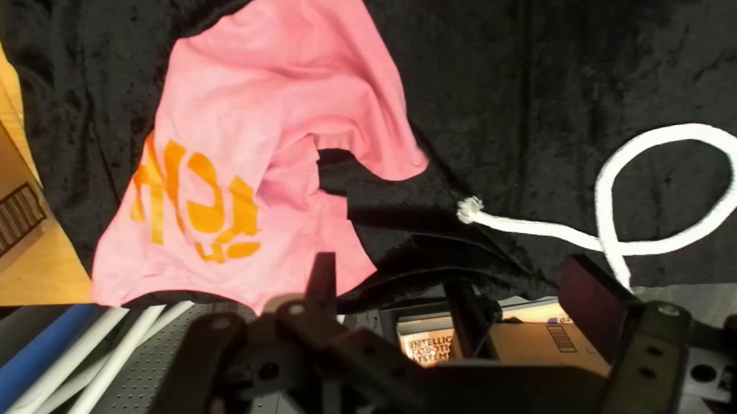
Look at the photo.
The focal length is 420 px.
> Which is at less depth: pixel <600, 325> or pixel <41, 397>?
Pixel <600, 325> is in front.
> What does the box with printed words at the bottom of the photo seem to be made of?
It seems to be made of brown cardboard.
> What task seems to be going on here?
The robot seems to be set up to handle soft items, such as a shirt and a rope, laid out on a dark cloth.
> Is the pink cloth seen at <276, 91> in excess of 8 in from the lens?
yes
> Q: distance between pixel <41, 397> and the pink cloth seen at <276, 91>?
They're about 30.2 in apart.
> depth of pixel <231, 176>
I'd say 12.1 in.
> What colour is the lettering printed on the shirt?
Orange
